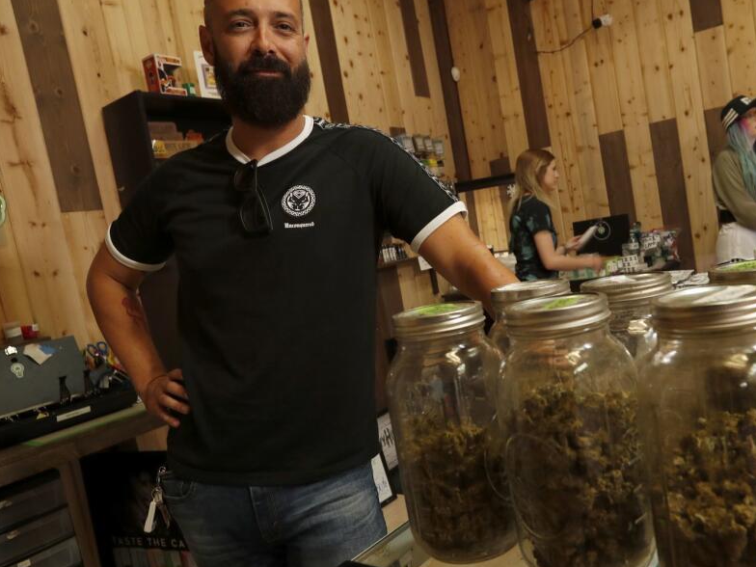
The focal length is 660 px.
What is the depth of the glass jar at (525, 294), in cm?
70.9
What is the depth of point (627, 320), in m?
0.729
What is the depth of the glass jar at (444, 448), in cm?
65.4
